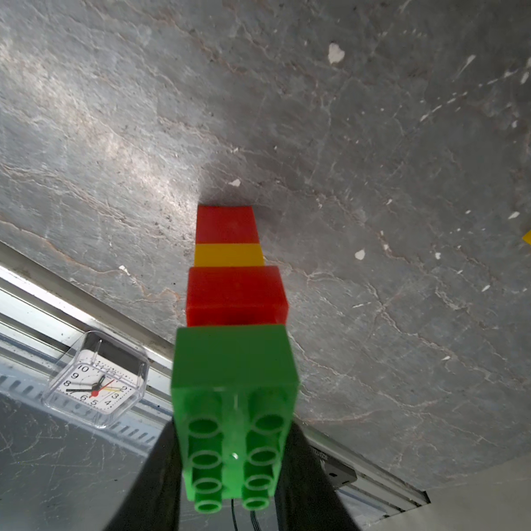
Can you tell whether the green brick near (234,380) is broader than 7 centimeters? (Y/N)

N

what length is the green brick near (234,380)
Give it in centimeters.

~4.9 centimeters

